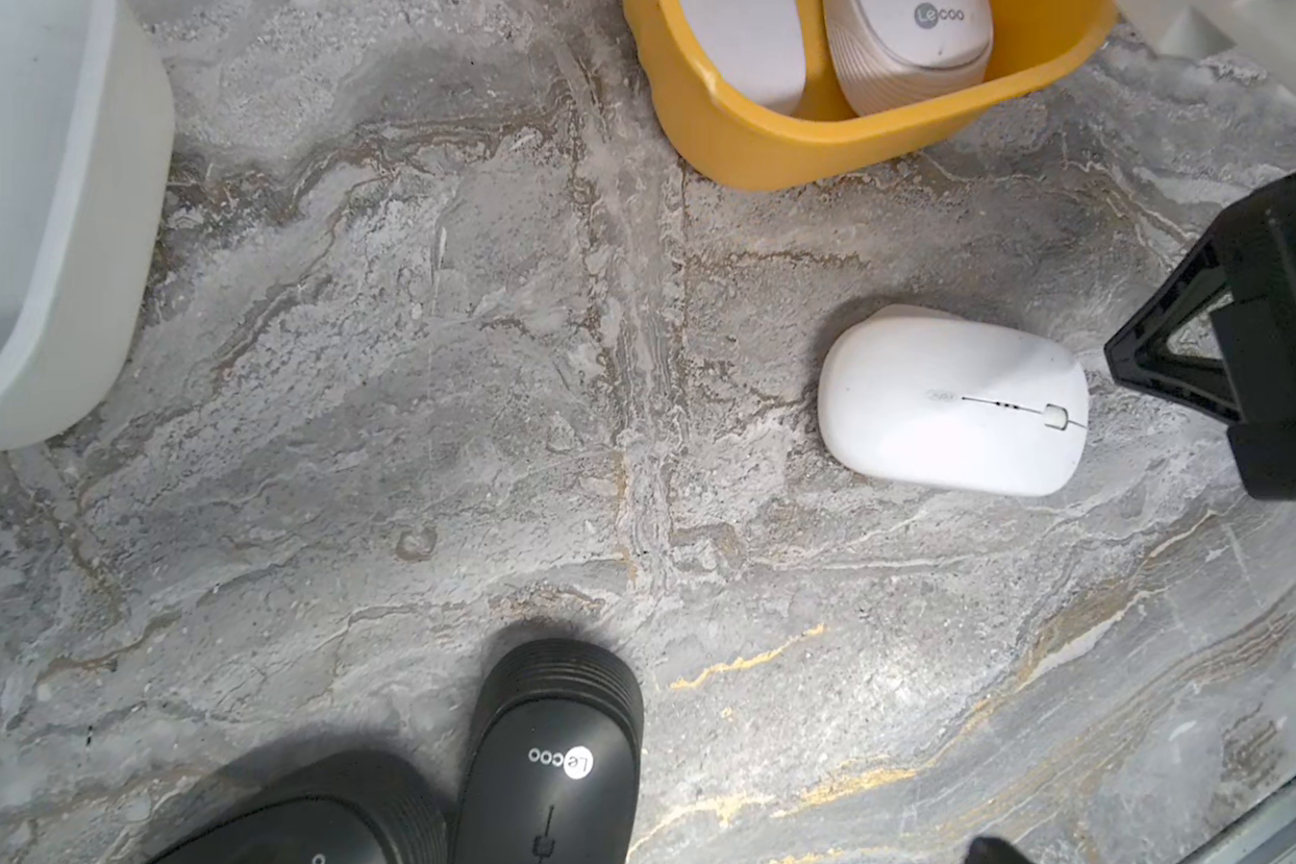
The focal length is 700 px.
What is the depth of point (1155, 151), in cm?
30.3
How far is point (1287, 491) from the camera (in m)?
0.17
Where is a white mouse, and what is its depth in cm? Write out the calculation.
Pixel: (950, 400)
Opposite edges: (820, 379), (1086, 423)
Size in pixels = √((1086 - 820)² + (423 - 379)²) = 270 px
True size ≈ 10.2 cm
Depth = focal length · true size / size in pixels = 700 · 10.2 / 270 = 26.4 cm
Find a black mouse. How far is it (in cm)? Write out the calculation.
Pixel: (554, 769)
Opposite edges: (464, 786), (634, 815)
Size in pixels = √((634 - 464)² + (815 - 786)²) = 172 px
True size ≈ 5.5 cm
Depth = focal length · true size / size in pixels = 700 · 5.5 / 172 = 22.4 cm
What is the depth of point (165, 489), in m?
0.23
